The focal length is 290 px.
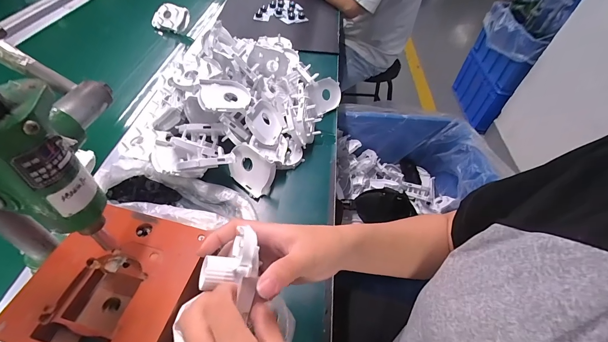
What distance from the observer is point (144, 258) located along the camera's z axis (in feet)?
1.03

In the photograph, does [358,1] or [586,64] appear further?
[586,64]

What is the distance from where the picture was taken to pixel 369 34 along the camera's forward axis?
104.7 cm

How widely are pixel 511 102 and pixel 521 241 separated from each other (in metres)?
1.37

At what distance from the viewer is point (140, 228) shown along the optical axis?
338 millimetres

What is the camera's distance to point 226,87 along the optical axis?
49.1 centimetres

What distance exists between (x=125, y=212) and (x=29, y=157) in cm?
19.0

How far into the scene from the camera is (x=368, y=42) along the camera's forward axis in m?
1.07

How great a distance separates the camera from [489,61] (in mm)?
1405

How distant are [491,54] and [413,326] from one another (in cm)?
152.5

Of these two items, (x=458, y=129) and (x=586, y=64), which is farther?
(x=586, y=64)

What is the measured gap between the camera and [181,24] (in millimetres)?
762

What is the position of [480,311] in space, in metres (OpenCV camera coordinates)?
(0.141, 0.112, 0.230)

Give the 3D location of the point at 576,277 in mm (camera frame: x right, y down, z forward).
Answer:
(181, 70, 190)

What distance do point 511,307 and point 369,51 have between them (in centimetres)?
105.9

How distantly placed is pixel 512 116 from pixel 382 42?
77.8 centimetres

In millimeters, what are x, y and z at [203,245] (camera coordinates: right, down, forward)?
(-89, 66, 255)

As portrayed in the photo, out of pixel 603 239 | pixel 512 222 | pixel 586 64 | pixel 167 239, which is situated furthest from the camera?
pixel 586 64

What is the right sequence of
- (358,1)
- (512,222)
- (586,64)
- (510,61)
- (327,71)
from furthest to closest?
(510,61)
(586,64)
(358,1)
(327,71)
(512,222)

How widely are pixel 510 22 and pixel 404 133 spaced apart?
865 mm

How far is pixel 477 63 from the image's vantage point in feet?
4.80

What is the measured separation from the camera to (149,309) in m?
0.29
